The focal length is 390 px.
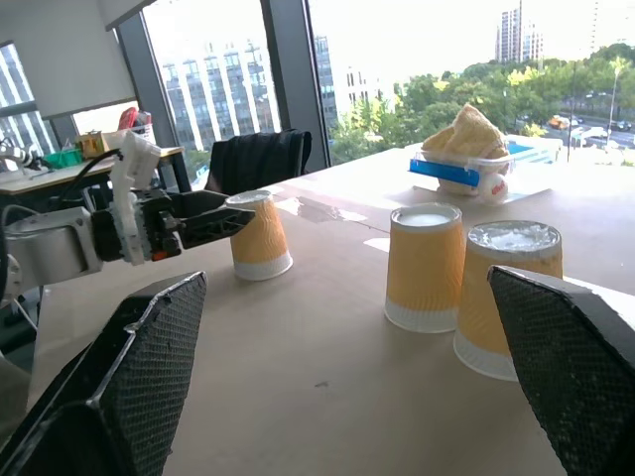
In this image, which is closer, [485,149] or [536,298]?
[536,298]

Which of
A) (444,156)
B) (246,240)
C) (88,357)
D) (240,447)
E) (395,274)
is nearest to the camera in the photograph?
(88,357)

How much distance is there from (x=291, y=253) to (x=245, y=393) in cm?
22.6

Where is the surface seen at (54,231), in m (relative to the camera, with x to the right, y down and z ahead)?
(-0.214, -0.006, 0.321)

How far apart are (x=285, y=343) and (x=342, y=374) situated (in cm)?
6.1

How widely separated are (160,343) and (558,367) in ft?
0.25

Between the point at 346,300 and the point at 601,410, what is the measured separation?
294mm

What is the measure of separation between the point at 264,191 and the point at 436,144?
0.984 ft

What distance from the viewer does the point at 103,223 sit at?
347 millimetres

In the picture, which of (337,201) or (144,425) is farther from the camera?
(337,201)

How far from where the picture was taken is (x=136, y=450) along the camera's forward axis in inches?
2.50

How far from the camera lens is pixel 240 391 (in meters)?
0.27

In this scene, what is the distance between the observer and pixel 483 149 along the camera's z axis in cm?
52.2

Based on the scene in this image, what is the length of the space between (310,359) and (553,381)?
0.23m

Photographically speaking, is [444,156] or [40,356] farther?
[444,156]

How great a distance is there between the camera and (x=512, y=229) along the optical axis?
9.89 inches

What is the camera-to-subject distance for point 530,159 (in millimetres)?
508

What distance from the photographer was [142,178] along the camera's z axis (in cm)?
33.0

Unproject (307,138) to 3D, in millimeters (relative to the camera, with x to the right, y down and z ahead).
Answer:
(-16, -299, 1171)

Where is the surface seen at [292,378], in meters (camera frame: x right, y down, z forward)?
(-0.014, 0.098, 0.274)

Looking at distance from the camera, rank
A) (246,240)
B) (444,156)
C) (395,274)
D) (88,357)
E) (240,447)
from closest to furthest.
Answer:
(88,357) → (240,447) → (395,274) → (246,240) → (444,156)

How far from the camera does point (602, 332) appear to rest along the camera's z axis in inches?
2.53

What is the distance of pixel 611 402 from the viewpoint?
6.1 cm
